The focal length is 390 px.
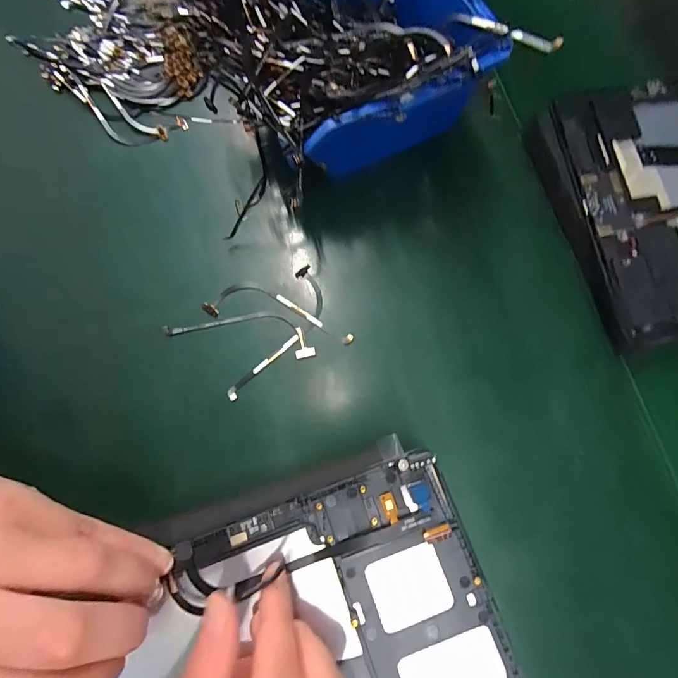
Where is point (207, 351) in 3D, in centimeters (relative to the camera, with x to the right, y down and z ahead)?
(-7.6, 0.8, 22.5)

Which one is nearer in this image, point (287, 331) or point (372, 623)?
point (372, 623)

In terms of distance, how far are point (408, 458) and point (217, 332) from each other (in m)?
0.127

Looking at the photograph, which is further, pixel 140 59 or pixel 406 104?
pixel 140 59

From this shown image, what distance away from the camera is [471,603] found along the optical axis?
0.171 metres

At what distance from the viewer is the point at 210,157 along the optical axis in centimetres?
26.8

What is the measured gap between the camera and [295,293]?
9.03 inches

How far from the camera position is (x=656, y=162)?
0.221 meters

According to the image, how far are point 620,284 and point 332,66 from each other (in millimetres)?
187

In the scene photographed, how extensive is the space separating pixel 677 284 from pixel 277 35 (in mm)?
248

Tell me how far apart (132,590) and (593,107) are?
0.328 meters

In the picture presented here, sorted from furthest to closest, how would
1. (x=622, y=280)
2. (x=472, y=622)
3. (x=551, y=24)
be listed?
(x=551, y=24) > (x=622, y=280) > (x=472, y=622)

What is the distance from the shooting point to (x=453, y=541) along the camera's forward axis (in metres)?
0.177

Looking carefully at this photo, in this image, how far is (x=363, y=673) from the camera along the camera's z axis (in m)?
0.166

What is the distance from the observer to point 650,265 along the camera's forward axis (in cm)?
20.6

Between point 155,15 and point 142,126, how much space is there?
0.261 ft

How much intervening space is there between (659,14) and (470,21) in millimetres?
466

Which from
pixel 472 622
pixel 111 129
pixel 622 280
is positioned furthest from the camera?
pixel 111 129

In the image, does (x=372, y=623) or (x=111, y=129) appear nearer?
(x=372, y=623)

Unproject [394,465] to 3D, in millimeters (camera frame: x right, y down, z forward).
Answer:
(26, 59, 182)

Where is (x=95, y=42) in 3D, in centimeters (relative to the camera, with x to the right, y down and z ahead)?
(-16.6, -20.1, 26.4)

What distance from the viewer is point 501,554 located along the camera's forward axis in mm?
290

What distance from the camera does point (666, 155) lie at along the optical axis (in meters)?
0.221
